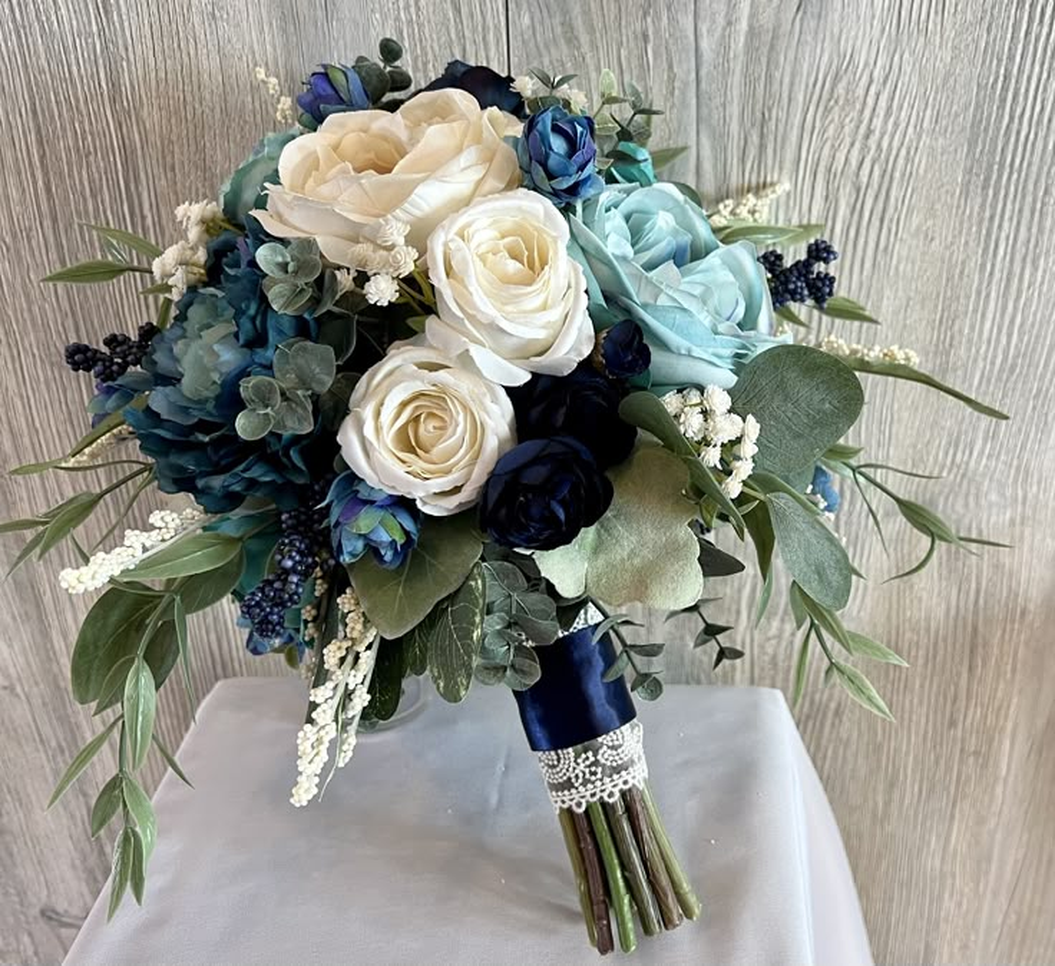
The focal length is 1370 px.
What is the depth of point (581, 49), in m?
0.677
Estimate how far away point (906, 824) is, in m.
0.864
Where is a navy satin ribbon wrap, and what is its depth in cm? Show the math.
Pixel: (574, 694)
Opposite edges: (542, 750), (607, 635)
Apparent size = sqrt((607 - 542)^2 + (750 - 635)^2) = 132 px
Real size ≈ 6.2 cm
Depth = focal length * real size / apparent size = 1370 * 6.2 / 132 = 64.3 cm
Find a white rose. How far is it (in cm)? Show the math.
Pixel: (390, 171)
Opposite edges: (252, 214), (519, 128)
Apparent size = sqrt((519 - 252)^2 + (214 - 128)^2) = 281 px
Real size ≈ 11.0 cm
Depth = focal length * real size / apparent size = 1370 * 11.0 / 281 = 53.6 cm
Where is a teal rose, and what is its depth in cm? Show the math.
Pixel: (672, 284)
Opposite edges: (592, 201), (747, 361)
Apparent size = sqrt((747 - 592)^2 + (361 - 201)^2) = 223 px
Real size ≈ 9.0 cm
Depth = focal length * real size / apparent size = 1370 * 9.0 / 223 = 55.3 cm
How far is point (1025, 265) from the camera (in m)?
0.701
